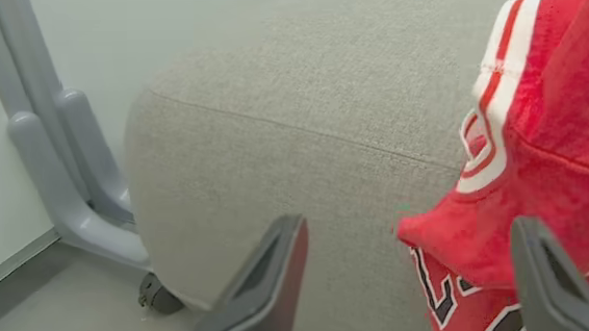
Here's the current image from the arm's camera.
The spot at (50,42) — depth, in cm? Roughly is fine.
69
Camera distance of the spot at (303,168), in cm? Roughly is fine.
38
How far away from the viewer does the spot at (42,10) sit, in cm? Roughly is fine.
67
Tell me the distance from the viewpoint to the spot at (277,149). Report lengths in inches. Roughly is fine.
16
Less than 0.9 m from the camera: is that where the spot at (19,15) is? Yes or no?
Yes
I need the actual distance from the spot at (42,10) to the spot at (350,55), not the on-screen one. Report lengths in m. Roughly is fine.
0.42
